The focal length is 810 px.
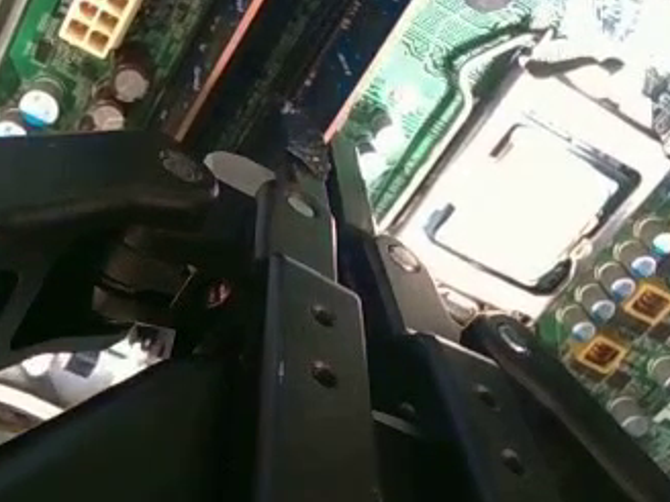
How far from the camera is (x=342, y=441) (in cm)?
7.7

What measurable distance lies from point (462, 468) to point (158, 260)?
4.7 cm

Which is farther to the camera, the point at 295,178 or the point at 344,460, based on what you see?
the point at 295,178

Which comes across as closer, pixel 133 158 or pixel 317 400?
pixel 317 400

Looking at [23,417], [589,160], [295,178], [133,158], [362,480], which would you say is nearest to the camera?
[362,480]

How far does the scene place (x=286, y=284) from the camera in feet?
0.321

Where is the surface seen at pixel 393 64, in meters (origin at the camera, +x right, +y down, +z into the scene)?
(0.012, -0.040, 0.172)

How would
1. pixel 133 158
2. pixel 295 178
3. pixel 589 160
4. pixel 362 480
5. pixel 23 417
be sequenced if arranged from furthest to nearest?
pixel 23 417
pixel 589 160
pixel 295 178
pixel 133 158
pixel 362 480

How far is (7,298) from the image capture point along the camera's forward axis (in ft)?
0.294

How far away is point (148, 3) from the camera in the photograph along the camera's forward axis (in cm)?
15.2

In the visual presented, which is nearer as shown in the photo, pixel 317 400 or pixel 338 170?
pixel 317 400

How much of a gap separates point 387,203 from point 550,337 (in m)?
0.060

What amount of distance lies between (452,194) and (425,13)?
0.042 m

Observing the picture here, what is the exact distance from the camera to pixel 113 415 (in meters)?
0.075

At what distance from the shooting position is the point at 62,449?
6.9 centimetres

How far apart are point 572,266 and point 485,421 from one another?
0.117 metres

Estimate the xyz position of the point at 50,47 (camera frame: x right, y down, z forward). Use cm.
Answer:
(-5.8, -4.1, 15.9)

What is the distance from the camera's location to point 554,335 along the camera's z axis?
0.213 m

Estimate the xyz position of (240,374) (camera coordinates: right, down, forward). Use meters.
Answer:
(-0.010, 0.013, 0.087)

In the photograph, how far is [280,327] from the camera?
0.289ft

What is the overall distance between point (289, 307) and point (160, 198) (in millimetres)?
23

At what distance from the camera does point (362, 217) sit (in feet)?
0.470
